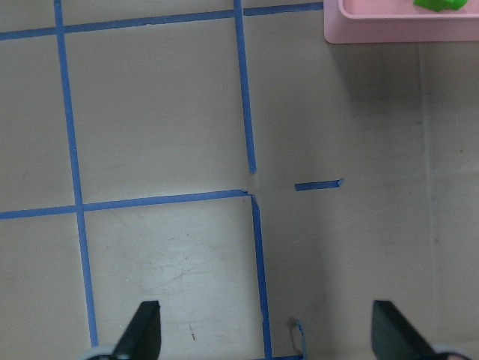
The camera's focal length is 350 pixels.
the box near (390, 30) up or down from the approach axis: Up.
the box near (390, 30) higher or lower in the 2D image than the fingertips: Higher.
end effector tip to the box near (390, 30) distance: 38.5 centimeters.
